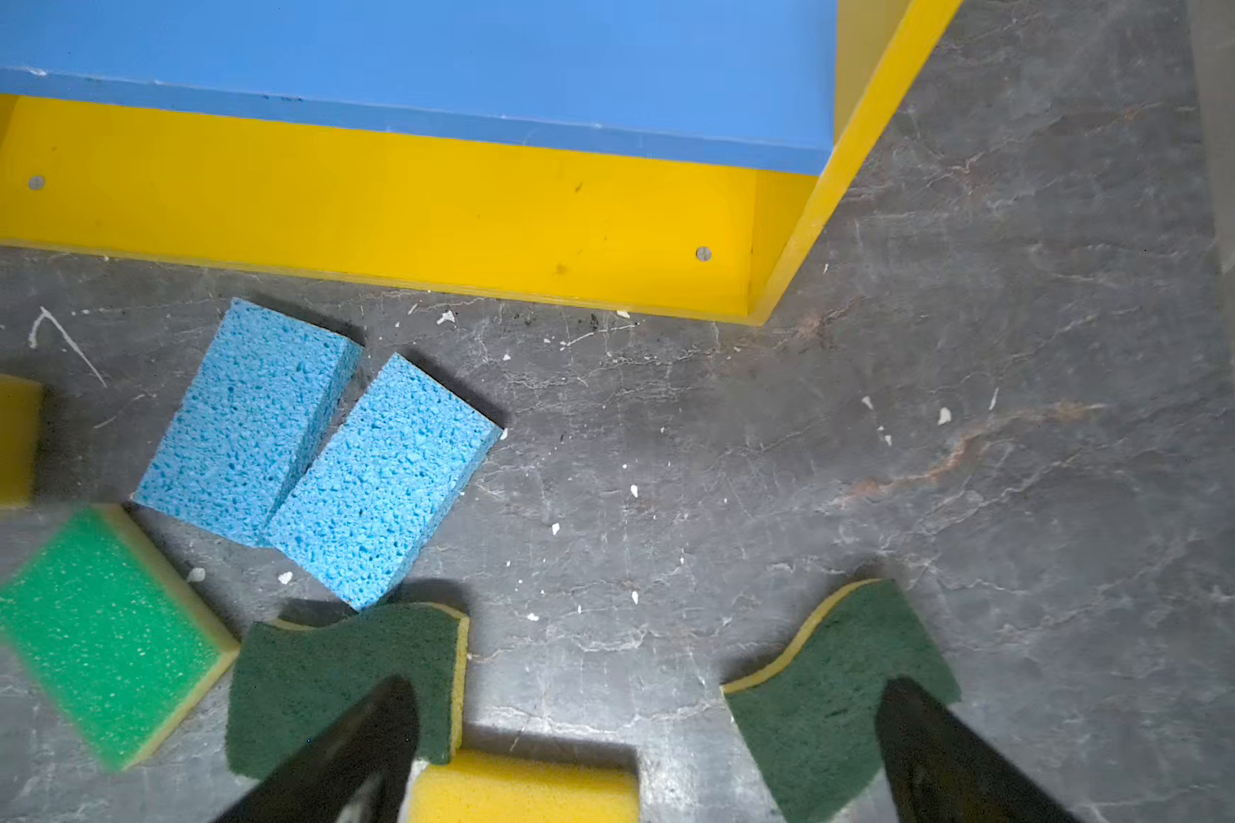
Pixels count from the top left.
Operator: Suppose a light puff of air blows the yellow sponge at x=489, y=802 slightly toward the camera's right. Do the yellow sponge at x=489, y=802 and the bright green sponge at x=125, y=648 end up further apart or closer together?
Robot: Further apart.
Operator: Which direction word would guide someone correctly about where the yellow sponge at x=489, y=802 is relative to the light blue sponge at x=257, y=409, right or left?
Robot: Right.
